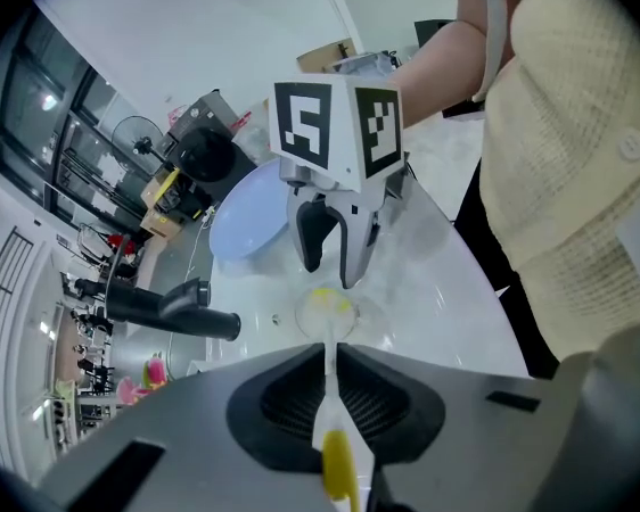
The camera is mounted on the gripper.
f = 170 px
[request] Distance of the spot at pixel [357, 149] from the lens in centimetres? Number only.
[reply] 8.1
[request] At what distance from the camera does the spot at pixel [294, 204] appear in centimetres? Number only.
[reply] 18.6
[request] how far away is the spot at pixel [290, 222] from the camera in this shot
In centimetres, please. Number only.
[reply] 20.3
